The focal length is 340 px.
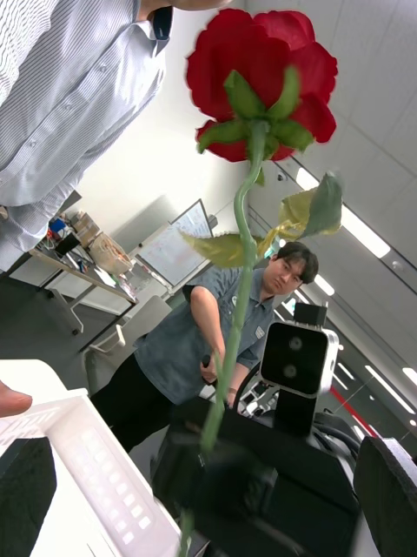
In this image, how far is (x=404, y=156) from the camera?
252.6cm

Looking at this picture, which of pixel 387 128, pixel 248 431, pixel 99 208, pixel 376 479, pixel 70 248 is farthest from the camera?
pixel 99 208

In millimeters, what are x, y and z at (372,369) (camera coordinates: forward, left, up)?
(5768, -2820, -1547)

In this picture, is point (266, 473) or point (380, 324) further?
point (380, 324)

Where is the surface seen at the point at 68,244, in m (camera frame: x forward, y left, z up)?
(2.033, 0.828, 0.201)

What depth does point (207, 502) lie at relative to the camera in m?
0.166

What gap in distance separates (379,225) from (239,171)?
209.9 cm

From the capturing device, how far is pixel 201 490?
16.7cm

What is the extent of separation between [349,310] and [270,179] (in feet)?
8.211

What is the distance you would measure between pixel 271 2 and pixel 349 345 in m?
5.121

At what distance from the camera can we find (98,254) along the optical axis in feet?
9.126

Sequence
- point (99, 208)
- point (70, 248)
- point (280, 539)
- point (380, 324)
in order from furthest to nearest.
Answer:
point (380, 324), point (99, 208), point (70, 248), point (280, 539)

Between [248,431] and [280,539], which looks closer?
[280,539]

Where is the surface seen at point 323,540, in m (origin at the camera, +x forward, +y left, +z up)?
(0.150, -0.052, -0.117)

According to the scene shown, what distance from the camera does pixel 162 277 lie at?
480.6 centimetres

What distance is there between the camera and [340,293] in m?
5.389

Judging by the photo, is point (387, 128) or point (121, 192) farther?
point (121, 192)

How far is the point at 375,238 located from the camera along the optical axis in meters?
3.543

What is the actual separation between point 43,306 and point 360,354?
5.099 metres

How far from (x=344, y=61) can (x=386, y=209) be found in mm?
1354

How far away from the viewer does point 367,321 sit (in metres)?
5.222

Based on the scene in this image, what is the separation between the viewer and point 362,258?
413.4 cm

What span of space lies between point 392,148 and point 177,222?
2.292 meters
